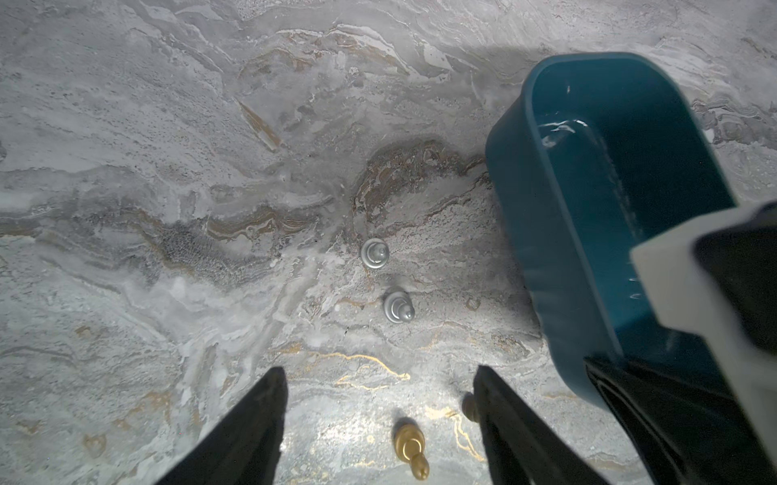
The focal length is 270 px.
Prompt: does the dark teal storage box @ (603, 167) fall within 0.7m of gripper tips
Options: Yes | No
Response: Yes

